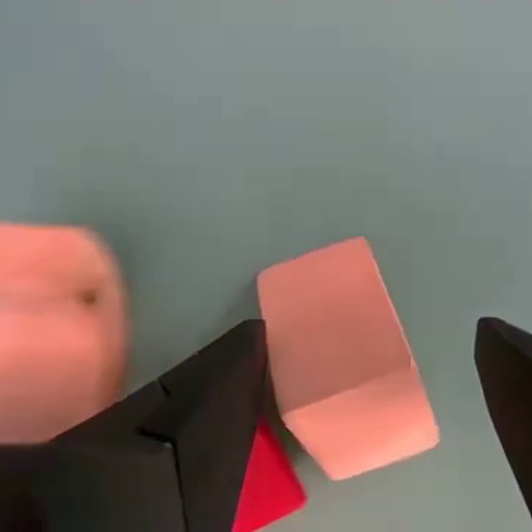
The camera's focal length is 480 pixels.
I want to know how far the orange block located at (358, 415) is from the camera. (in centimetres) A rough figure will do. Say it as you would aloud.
ten centimetres
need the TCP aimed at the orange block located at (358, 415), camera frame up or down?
down
